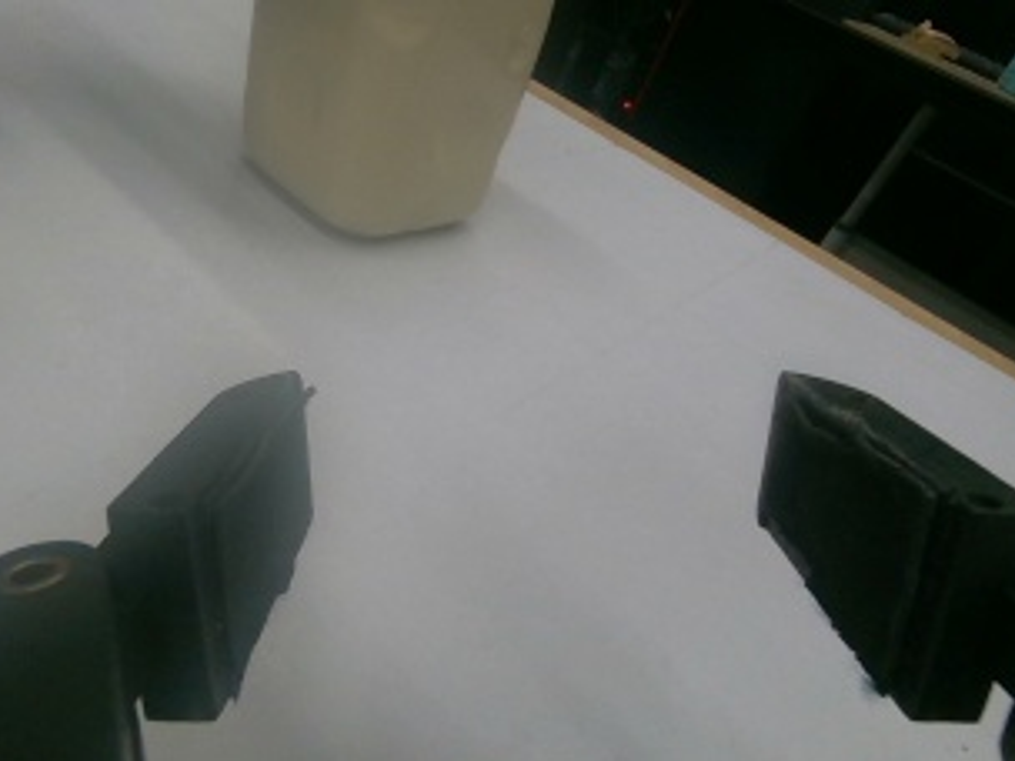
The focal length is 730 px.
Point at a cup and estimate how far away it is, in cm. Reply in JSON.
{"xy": [392, 108], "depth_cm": 23.4}
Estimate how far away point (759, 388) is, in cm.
28.5
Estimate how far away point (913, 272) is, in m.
1.505
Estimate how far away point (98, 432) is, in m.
0.169
